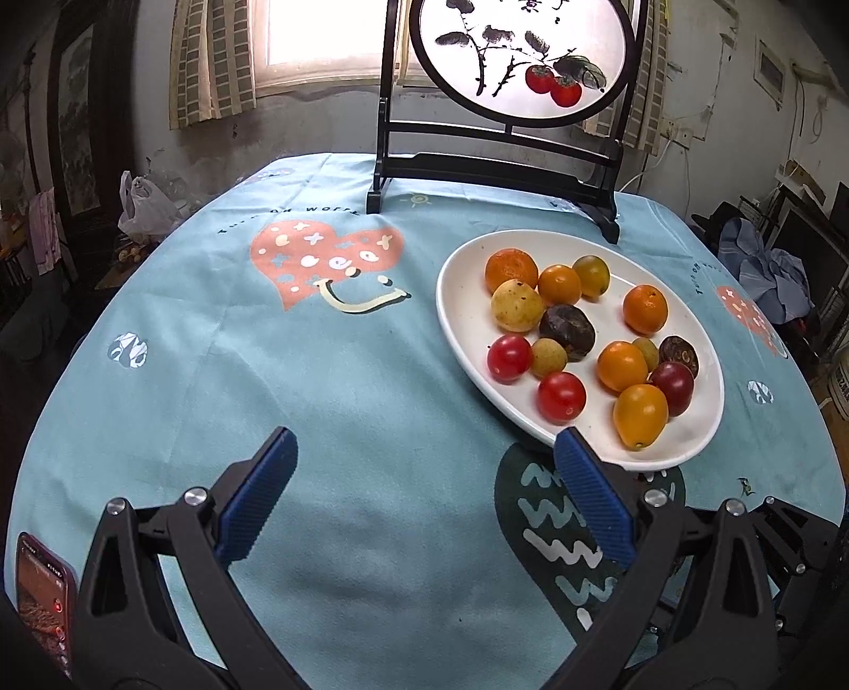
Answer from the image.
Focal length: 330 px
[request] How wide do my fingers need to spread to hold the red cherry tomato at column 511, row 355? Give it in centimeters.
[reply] 3.0 cm
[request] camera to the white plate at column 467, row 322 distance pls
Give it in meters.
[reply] 0.237 m
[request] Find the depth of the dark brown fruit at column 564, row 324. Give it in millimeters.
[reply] 216 mm
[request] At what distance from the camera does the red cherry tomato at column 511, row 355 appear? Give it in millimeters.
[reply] 191 mm
